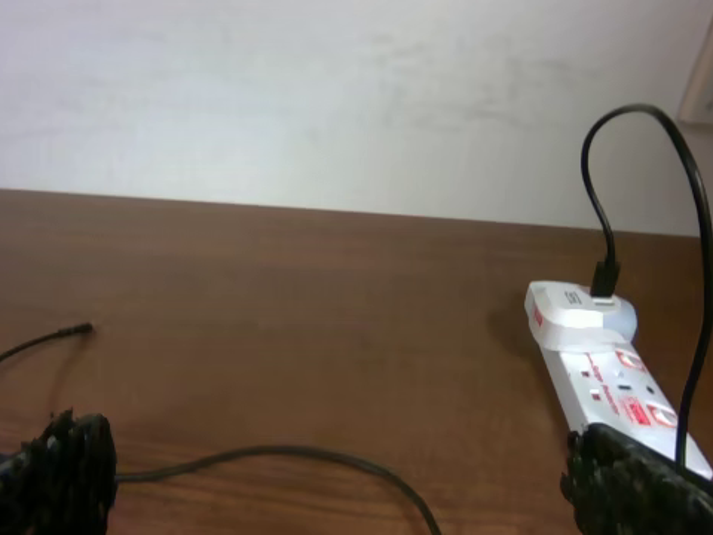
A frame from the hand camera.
- Camera distance of the surface at (109, 445) in millimeters?
- 93 millimetres.
- Camera distance of the surface at (317, 354) in millimeters?
- 380 millimetres.
- Camera distance of the surface at (430, 118) in millimeters?
- 568 millimetres.
- Camera distance of the surface at (98, 58) in millimeters?
- 554 millimetres.
- Camera distance of the surface at (124, 127) in millimeters?
- 592 millimetres.
